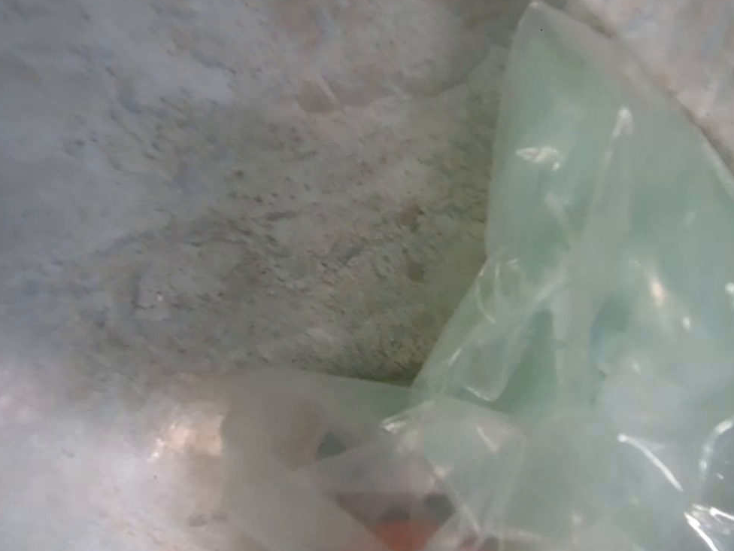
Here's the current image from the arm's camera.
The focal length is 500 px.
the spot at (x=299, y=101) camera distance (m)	0.114
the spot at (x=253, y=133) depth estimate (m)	0.113
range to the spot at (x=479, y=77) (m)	0.124
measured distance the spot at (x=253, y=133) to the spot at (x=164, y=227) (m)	0.027
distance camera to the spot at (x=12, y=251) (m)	0.106
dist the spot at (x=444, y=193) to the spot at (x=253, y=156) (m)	0.047
